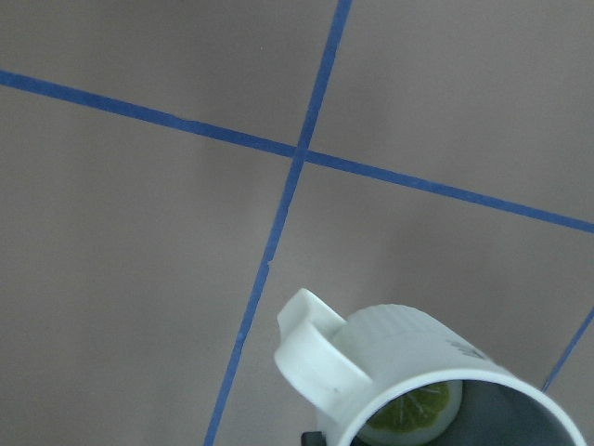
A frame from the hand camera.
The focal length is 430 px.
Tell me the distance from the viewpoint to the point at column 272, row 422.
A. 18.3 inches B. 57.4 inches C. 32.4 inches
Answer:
A. 18.3 inches
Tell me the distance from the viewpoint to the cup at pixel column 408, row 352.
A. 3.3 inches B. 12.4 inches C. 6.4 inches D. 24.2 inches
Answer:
C. 6.4 inches
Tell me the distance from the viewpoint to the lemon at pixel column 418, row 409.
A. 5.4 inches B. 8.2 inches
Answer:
B. 8.2 inches
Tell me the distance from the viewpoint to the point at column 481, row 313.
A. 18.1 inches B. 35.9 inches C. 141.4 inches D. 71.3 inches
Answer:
A. 18.1 inches
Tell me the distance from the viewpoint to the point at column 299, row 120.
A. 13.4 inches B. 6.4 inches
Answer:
A. 13.4 inches
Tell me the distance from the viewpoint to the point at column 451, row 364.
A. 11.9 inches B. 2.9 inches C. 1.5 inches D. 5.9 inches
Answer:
D. 5.9 inches
